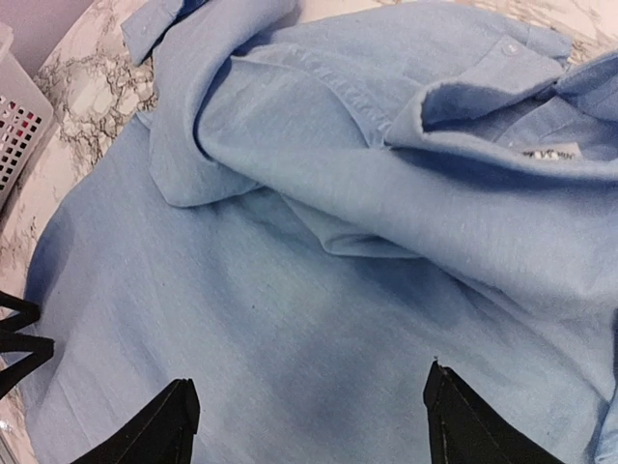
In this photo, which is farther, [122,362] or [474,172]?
[122,362]

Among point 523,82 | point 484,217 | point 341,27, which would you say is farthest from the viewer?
point 341,27

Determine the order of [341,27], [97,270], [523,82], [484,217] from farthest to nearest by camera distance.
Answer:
[97,270]
[341,27]
[523,82]
[484,217]

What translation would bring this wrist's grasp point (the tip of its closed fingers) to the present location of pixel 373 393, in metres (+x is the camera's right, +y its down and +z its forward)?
(0.033, 0.026, 0.049)

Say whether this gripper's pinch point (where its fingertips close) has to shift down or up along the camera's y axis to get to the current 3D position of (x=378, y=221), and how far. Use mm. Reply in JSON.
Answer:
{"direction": "up", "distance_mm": 55}

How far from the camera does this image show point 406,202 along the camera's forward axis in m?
0.111

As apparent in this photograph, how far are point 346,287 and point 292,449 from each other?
0.291 feet

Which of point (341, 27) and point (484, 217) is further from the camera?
point (341, 27)

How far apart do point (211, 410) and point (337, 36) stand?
0.221 metres

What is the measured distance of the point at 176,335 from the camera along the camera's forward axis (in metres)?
0.176

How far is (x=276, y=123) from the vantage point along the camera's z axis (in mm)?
139

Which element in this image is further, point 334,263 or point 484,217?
point 334,263

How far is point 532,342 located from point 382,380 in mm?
77

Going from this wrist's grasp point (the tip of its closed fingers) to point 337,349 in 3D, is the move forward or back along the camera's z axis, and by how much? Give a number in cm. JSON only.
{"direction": "forward", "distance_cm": 6.0}

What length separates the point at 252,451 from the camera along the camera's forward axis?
0.148 meters

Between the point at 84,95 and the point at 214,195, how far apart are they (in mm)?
240

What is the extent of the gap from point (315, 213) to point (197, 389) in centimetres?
11.6

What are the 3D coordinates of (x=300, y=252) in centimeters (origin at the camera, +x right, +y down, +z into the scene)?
(0.0, 1.2, 17.1)

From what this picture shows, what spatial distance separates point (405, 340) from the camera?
0.146 meters

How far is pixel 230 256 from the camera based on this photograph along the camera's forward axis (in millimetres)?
180

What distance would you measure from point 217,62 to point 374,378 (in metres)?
0.166

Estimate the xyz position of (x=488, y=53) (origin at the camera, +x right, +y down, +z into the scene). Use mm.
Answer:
(108, -101, 153)

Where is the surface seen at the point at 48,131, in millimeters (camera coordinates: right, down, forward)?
(-275, -106, 279)

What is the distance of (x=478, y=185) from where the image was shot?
106mm

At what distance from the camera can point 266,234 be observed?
7.03 inches

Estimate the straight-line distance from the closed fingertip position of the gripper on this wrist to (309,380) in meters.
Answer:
0.063

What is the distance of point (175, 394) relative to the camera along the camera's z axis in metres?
0.080
